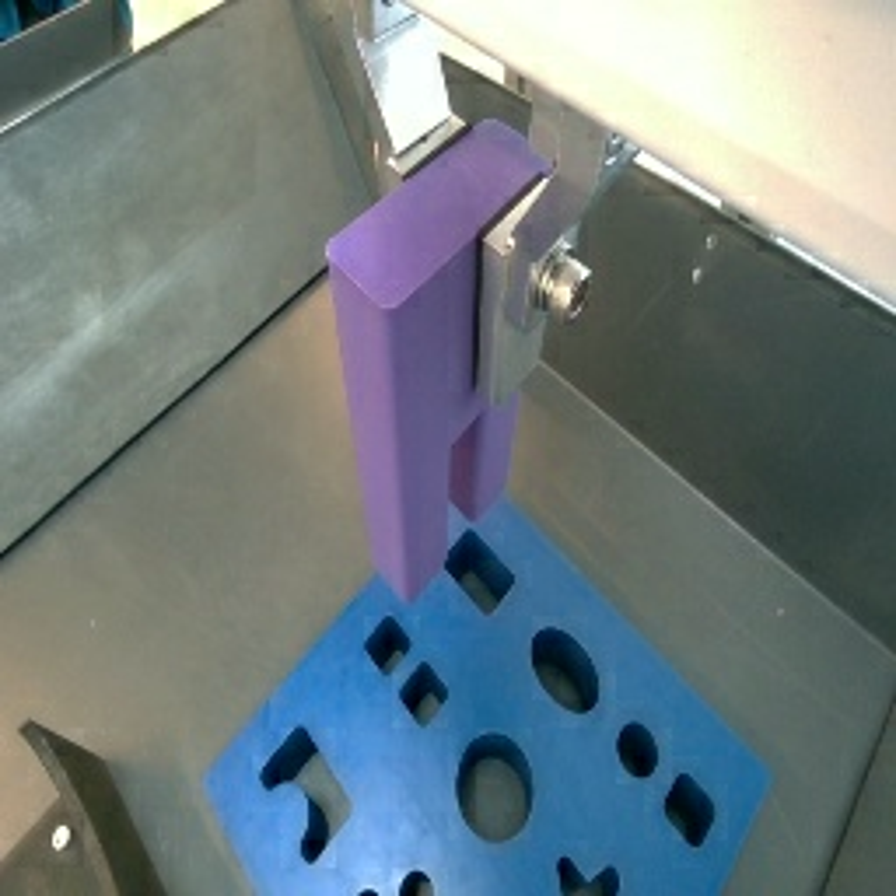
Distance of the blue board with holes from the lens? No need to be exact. 31 cm.
